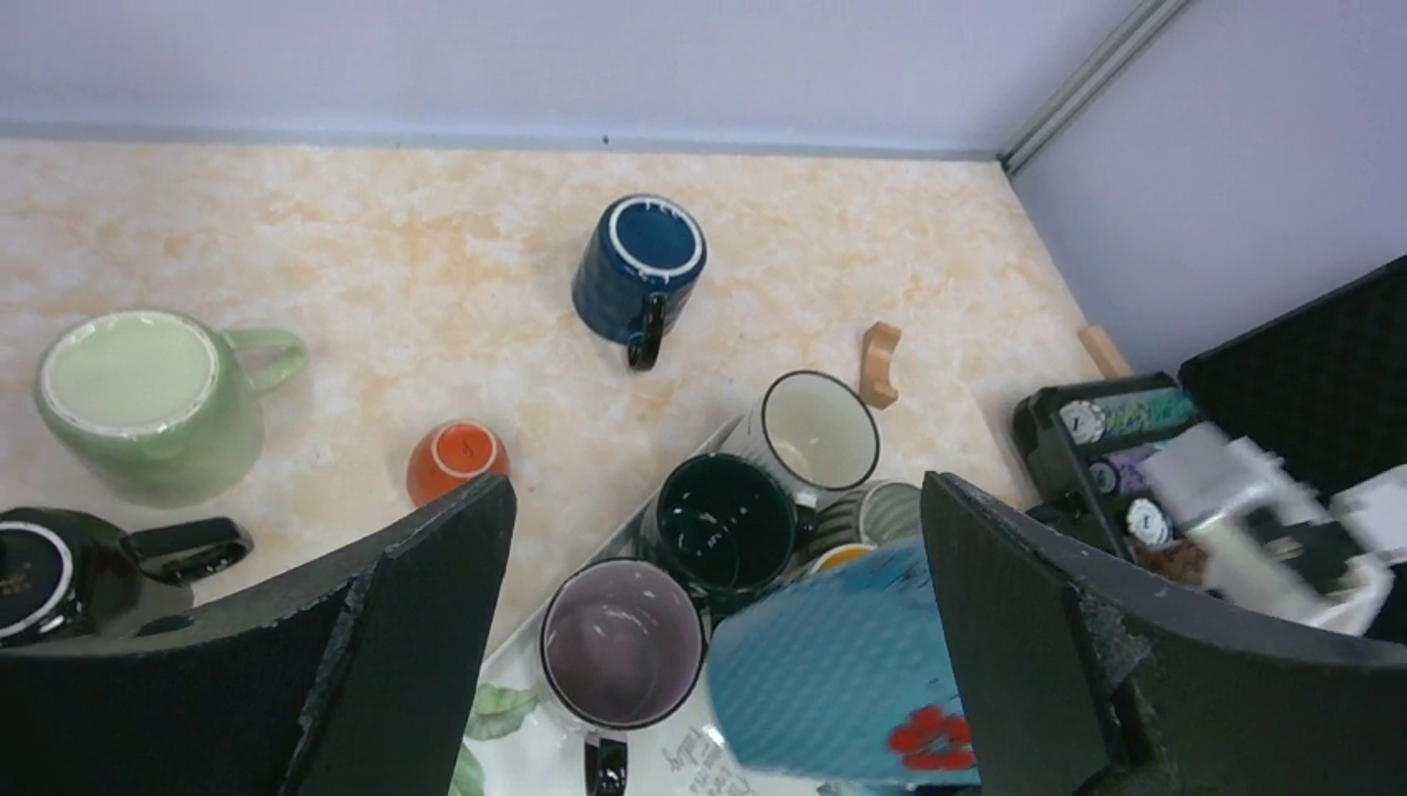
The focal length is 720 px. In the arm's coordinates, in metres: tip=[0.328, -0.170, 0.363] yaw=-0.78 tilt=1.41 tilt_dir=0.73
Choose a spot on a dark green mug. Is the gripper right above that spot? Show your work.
Dark green mug: at (720, 513)
Where the gripper would land: (512, 703)
Error right in the image ≈ 0.116 m
Error up in the image ≈ 0.122 m
Image right, in the arm's axes = (cos(yaw), sin(yaw)) = (cos(-0.78), sin(-0.78)) = (0.711, -0.703)
Image up, in the arm's axes = (-sin(yaw), cos(yaw)) = (0.703, 0.711)
Move = error right · image right + error up · image up = 0.116 · (0.711, -0.703) + 0.122 · (0.703, 0.711) = (0.168, 0.005) m
Goal = tip + move = (0.328, -0.170) + (0.168, 0.005) = (0.496, -0.165) m
Length of the move = √(0.168² + 0.005²) = 0.168 m
Lined up (within 0.02 m)? 0.168 ≥ 0.02, so no
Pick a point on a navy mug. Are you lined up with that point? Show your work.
Navy mug: at (647, 252)
Where the gripper would land: (512, 703)
Error right in the image ≈ 0.042 m
Error up in the image ≈ 0.292 m
Image right, in the arm's axes = (cos(yaw), sin(yaw)) = (cos(-0.78), sin(-0.78)) = (0.711, -0.703)
Image up, in the arm's axes = (-sin(yaw), cos(yaw)) = (0.703, 0.711)
Move = error right · image right + error up · image up = 0.042 · (0.711, -0.703) + 0.292 · (0.703, 0.711) = (0.235, 0.178) m
Goal = tip + move = (0.328, -0.170) + (0.235, 0.178) = (0.563, 0.008) m
Length of the move = √(0.235² + 0.178²) = 0.295 m
Lined up (within 0.02 m)? 0.295 ≥ 0.02, so no
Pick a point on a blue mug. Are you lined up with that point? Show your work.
Blue mug: at (833, 687)
Where the gripper would land: (512, 703)
Error right in the image ≈ 0.072 m
Error up in the image ≈ -0.023 m (measured in the arm's xy plane; from this camera angle, the point appears above the landing spot)
Image right, in the arm's axes = (cos(yaw), sin(yaw)) = (cos(-0.78), sin(-0.78)) = (0.711, -0.703)
Image up, in the arm's axes = (-sin(yaw), cos(yaw)) = (0.703, 0.711)
Move = error right · image right + error up · image up = 0.072 · (0.711, -0.703) + (-0.023) · (0.703, 0.711) = (0.035, -0.067) m
Goal = tip + move = (0.328, -0.170) + (0.035, -0.067) = (0.363, -0.237) m
Length of the move = √(0.035² + (-0.067)²) = 0.076 m
Lined up (within 0.02 m)? 0.076 ≥ 0.02, so no
